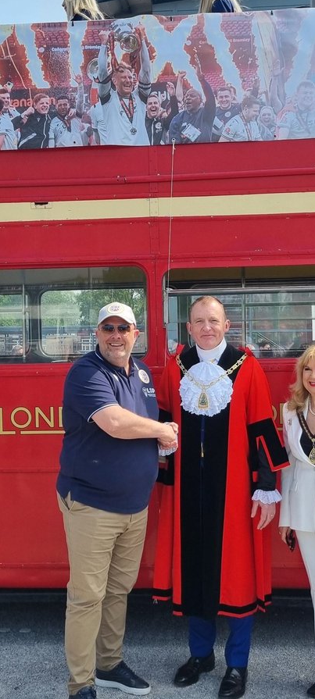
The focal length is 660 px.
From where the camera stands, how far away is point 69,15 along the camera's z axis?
3.57 metres

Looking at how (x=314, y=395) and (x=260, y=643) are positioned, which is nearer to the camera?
(x=314, y=395)

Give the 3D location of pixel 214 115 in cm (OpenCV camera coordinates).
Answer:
(29, -121, 339)

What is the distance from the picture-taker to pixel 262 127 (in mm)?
3369

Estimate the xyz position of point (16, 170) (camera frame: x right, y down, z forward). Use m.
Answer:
(-0.75, -0.95, 3.54)

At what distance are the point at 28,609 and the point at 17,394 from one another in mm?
1534

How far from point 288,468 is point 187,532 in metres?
0.58

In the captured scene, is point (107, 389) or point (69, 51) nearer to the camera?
point (107, 389)

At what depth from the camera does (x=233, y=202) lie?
3.40 m

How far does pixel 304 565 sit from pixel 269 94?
2394 millimetres

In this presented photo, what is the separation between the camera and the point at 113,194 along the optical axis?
11.4ft

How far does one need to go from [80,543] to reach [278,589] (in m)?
1.38

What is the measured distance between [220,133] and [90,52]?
31.1 inches

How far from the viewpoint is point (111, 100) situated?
3438 millimetres

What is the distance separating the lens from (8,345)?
354 cm

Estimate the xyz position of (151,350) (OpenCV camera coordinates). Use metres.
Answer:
(-0.03, 0.00, 3.45)

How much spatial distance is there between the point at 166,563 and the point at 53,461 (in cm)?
80

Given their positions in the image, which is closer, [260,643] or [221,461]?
[221,461]

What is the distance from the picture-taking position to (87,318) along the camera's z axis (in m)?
3.52

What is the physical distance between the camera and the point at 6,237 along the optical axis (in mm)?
3522

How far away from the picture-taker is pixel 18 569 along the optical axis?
357 centimetres
